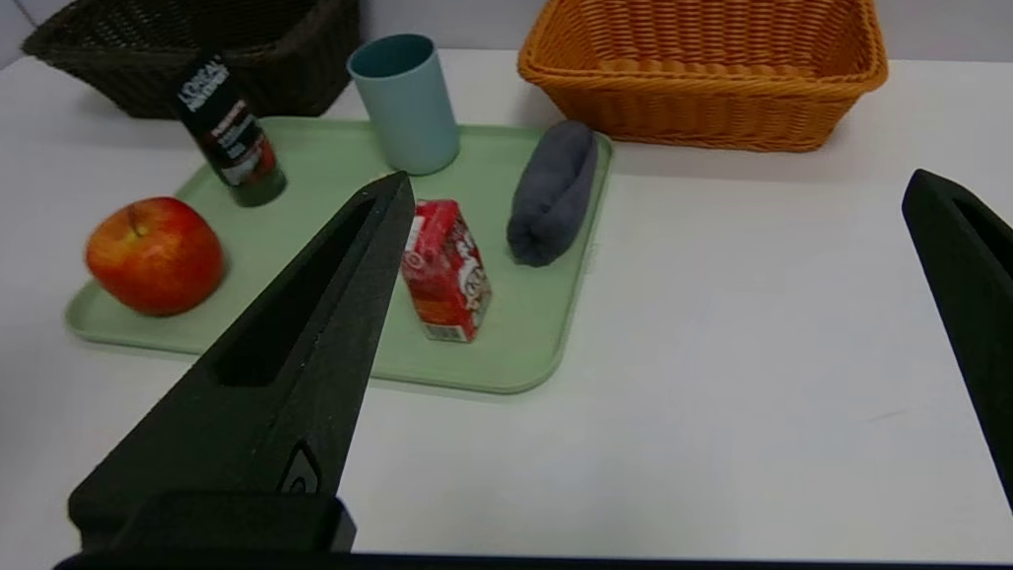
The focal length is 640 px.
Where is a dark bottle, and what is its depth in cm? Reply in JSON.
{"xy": [208, 103], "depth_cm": 47.5}
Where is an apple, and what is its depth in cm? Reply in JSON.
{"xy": [151, 252], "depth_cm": 42.4}
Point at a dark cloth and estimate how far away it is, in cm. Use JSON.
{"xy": [554, 188], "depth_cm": 45.6}
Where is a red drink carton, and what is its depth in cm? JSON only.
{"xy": [444, 275], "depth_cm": 38.1}
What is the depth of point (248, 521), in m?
0.060
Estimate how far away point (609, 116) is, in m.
0.549
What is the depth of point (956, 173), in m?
0.525
